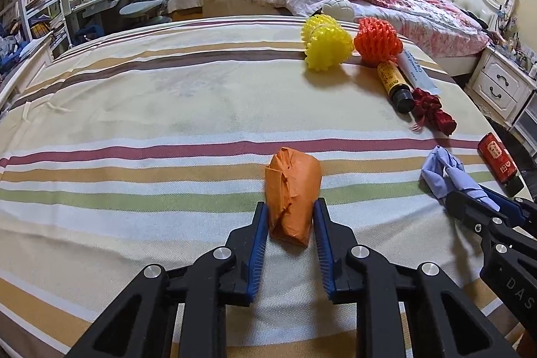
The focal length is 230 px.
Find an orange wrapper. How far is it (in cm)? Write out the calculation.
Position in the image: (292, 172)
Edge pixels: (279, 238), (298, 151)
Size in pixels = sqrt((298 - 279)^2 + (238 - 151)^2) = 89 px
True size ≈ 5.0 cm
Distance from the camera = focal length * true size / size in pixels = 230 * 5.0 / 89 = 12.9 cm
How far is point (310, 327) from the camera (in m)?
0.088
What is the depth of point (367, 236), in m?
0.123
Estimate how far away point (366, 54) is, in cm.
22.6
